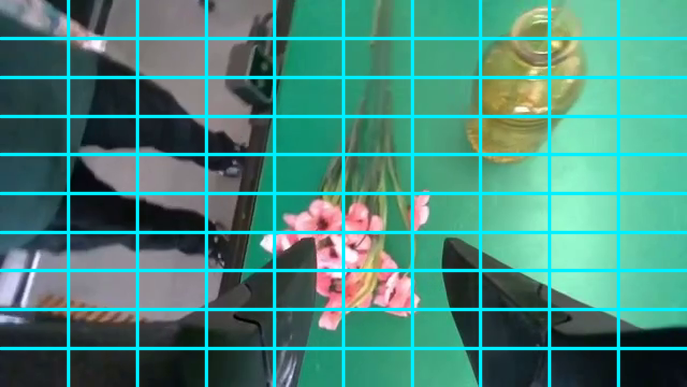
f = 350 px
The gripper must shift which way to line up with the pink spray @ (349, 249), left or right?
left
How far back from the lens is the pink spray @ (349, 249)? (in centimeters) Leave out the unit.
25.5
